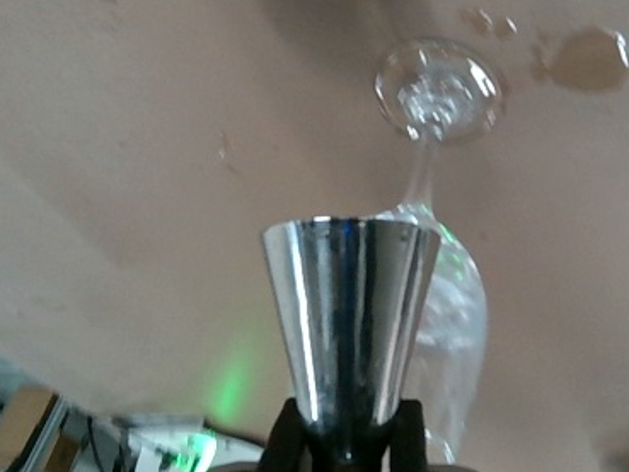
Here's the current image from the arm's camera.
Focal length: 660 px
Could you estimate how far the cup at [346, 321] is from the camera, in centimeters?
13.2 centimetres
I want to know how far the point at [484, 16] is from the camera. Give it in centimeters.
30.7 centimetres
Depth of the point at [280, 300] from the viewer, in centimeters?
14.2 centimetres
